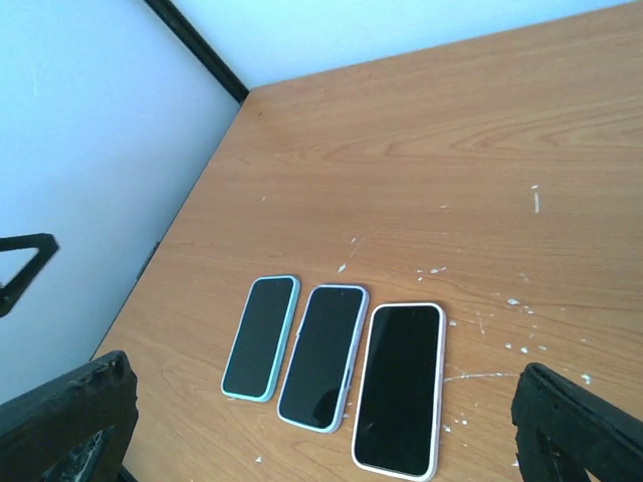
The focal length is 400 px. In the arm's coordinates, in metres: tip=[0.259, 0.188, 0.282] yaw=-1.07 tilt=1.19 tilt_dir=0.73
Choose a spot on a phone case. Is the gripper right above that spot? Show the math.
Phone case: at (277, 360)
Spot straight below the gripper: (520, 478)
Gap right in the image ~ -0.219 m
Gap up in the image ~ 0.125 m
Image right, in the arm's axes = (cos(yaw), sin(yaw)) = (cos(-1.07), sin(-1.07)) = (0.480, -0.877)
Image up, in the arm's axes = (-sin(yaw), cos(yaw)) = (0.877, 0.480)
Move = gap right * image right + gap up * image up = -0.219 * (0.480, -0.877) + 0.125 * (0.877, 0.480) = (0.005, 0.252) m
New position = tip + move = (0.259, 0.188) + (0.005, 0.252) = (0.264, 0.440) m
Distance to move = sqrt(0.005**2 + 0.252**2) = 0.252 m
Lined up (within 0.02 m)? 0.252 >= 0.02, so no
